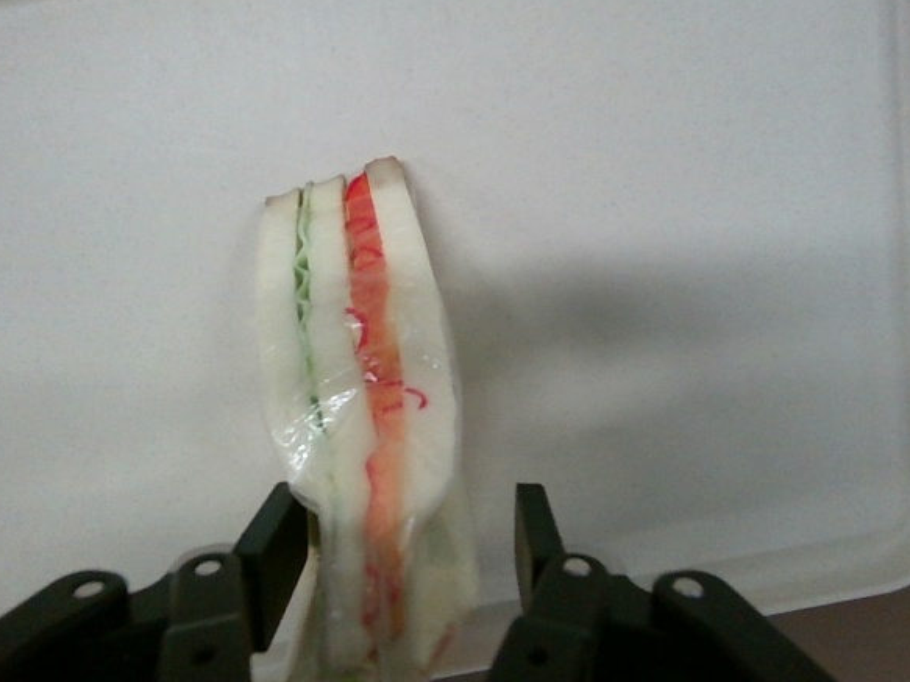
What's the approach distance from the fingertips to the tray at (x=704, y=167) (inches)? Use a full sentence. The forward offset of the tray at (x=704, y=167) from the gripper's fingertips along the gripper's pointing direction is 2.2in.
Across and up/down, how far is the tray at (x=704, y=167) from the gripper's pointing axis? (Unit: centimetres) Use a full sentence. The in-plane displacement from the gripper axis to the tray at (x=704, y=167) amounts to 9.5cm to the right and 9.4cm up.
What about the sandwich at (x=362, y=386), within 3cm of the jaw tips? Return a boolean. false
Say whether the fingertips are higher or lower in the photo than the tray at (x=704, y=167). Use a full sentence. In the photo, the fingertips appear lower than the tray at (x=704, y=167).
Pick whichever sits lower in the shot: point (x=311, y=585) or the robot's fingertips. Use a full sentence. Point (x=311, y=585) is lower in the shot.
